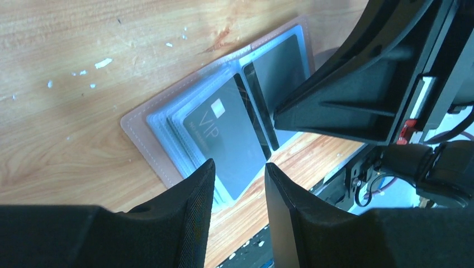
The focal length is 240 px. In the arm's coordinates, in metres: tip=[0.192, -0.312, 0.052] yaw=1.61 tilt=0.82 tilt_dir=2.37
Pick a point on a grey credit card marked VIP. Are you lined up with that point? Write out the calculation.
Grey credit card marked VIP: at (218, 124)
Going straight down, the gripper lands at: (218, 153)
Error right in the picture ≈ 0.001 m
Error up in the picture ≈ 0.021 m
Picture right, in the arm's axes = (cos(yaw), sin(yaw)) = (cos(1.61), sin(1.61)) = (-0.039, 0.999)
Picture up, in the arm's axes = (-sin(yaw), cos(yaw)) = (-0.999, -0.039)
Move = error right × picture right + error up × picture up = 0.001 × (-0.039, 0.999) + 0.021 × (-0.999, -0.039) = (-0.021, 0.000) m
New position = tip + move = (0.192, -0.312) + (-0.021, 0.000) = (0.171, -0.312) m
Length of the move = √((-0.021)² + 0.000²) = 0.021 m
Lined up (within 0.02 m)? 0.021 ≥ 0.02, so no
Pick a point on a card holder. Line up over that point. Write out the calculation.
Card holder: at (203, 121)
Going straight down, the gripper lands at: (218, 153)
Error right in the picture ≈ -0.011 m
Error up in the picture ≈ 0.025 m
Picture right, in the arm's axes = (cos(yaw), sin(yaw)) = (cos(1.61), sin(1.61)) = (-0.039, 0.999)
Picture up, in the arm's axes = (-sin(yaw), cos(yaw)) = (-0.999, -0.039)
Move = error right × picture right + error up × picture up = -0.011 × (-0.039, 0.999) + 0.025 × (-0.999, -0.039) = (-0.025, -0.012) m
New position = tip + move = (0.192, -0.312) + (-0.025, -0.012) = (0.167, -0.324) m
Length of the move = √((-0.025)² + (-0.012)²) = 0.028 m
Lined up already (within 0.02 m)? 0.028 ≥ 0.02, so no
